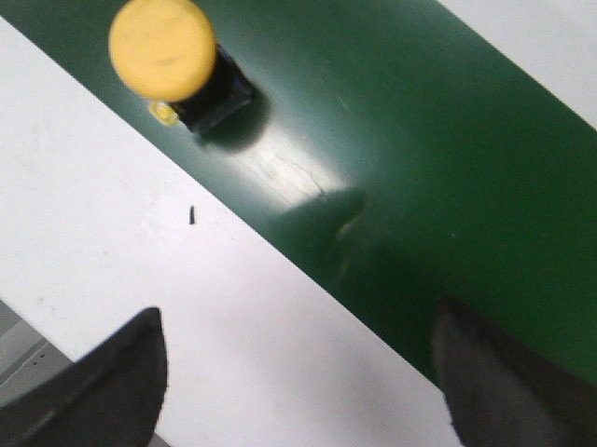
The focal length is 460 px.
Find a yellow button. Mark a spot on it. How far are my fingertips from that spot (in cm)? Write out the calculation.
Where the fingertips would meet: at (307, 338), depth ≈ 11.7 cm
Yellow button: at (162, 39), depth ≈ 13.6 cm
Ahead = object depth − fingertip depth = 13.6 − 11.7 = 1.9 cm
Right of the fingertips ≈ -4.2 cm
Down from the fingertips ≈ -8.3 cm
Distance = √(ahead² + right² + down²) = √(1.9² + (-4.2)² + (-8.3)²) = 9.5 cm
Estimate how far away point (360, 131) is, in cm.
23.2
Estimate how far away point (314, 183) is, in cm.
23.4
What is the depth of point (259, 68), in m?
0.235
